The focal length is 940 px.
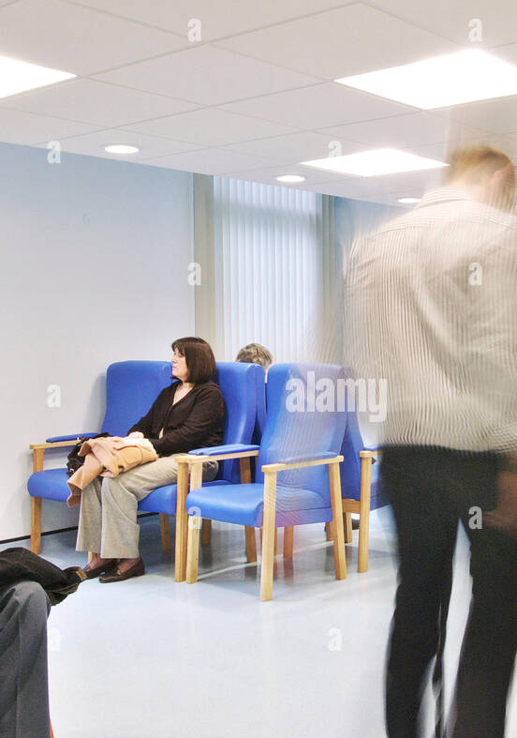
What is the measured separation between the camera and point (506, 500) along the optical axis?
196 centimetres

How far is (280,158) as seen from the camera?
559 cm

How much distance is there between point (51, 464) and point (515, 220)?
4.71 meters

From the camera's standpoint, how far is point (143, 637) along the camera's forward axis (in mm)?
4026

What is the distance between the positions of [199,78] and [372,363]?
2161mm

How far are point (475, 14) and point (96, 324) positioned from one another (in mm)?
3954

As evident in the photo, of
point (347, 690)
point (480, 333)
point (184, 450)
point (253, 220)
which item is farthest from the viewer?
point (253, 220)

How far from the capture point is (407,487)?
6.77ft

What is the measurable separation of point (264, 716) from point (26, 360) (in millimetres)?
3526

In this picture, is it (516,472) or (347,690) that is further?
(347,690)

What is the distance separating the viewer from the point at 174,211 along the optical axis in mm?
6989

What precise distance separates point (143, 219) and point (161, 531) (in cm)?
221

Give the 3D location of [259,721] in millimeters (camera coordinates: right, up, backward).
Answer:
(2, -1175, -3070)

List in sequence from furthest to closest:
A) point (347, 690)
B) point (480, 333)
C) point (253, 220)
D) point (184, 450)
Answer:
point (253, 220)
point (184, 450)
point (347, 690)
point (480, 333)

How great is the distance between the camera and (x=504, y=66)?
3.63 metres

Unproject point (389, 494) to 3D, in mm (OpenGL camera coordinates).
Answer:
(298, -286, -2113)

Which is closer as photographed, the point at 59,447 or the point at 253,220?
the point at 59,447

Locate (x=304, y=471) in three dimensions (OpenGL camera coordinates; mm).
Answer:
(248, -546, -4997)

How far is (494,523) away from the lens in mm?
1984

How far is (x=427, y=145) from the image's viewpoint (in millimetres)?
5166

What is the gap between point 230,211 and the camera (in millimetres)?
7287

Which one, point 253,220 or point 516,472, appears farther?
point 253,220

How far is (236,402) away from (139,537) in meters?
1.01
